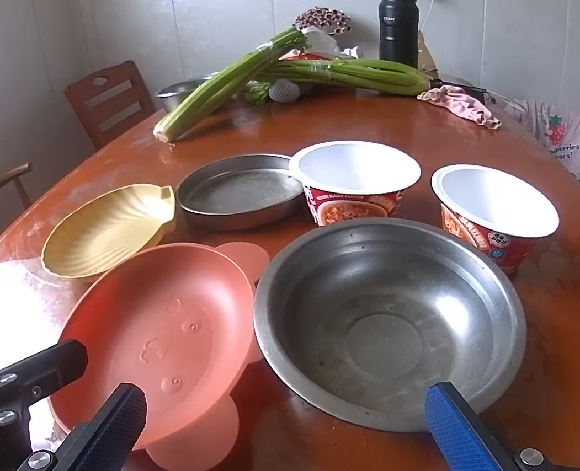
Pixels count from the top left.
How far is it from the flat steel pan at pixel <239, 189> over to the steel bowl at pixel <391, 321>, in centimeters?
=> 22.9
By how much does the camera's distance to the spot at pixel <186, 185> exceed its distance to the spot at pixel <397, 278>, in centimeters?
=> 13.6
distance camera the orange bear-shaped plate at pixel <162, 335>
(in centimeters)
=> 20.6
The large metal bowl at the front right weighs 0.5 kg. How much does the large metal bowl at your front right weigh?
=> The large metal bowl weighs 0.5 kg.
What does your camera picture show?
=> It shows assorted bowls, dishes and printed cups on a shiny wooden table, with long green vegetables towards the back.
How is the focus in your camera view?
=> Fairly sharp, slightly soft
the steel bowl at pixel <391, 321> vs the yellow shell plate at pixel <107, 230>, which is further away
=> yellow shell plate
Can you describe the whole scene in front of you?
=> A glossy reddish-brown wooden table holds a large metal bowl, a coral-coloured dish, a yellow shell-shaped dish, a shallow metal dish and two printed cups with white interiors. Long green stalks, a dark bottle and a pink cloth lie towards the back. A wooden chair stands beside the table, with a pale wall behind.
